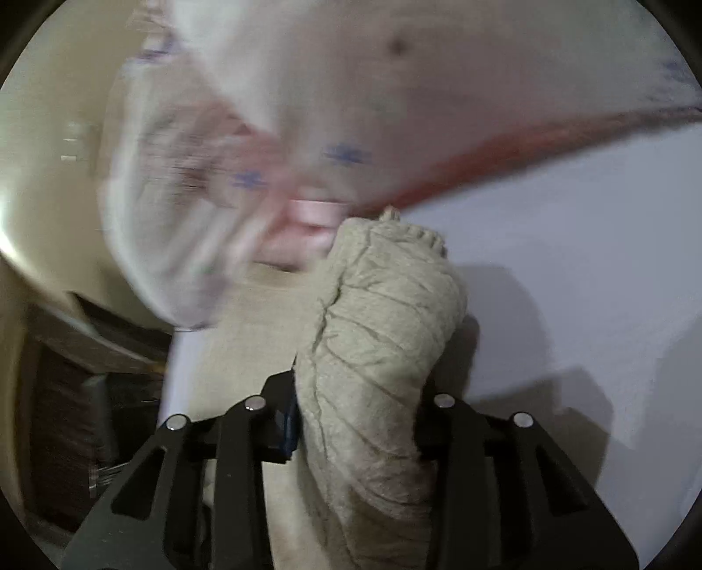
Operator: Where in the image do you see the sweater, and how far from the camera (in metres)?
Robot: (377, 316), 0.09m
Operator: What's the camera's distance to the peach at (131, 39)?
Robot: I can't tell, because I don't see any peach.
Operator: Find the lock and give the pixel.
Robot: I don't see any lock in this image.
Operator: How far is pixel (288, 432) from me, looking through this camera?
Robot: The camera is 0.07m from pixel (288, 432).
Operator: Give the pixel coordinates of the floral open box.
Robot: I can't see the floral open box here.
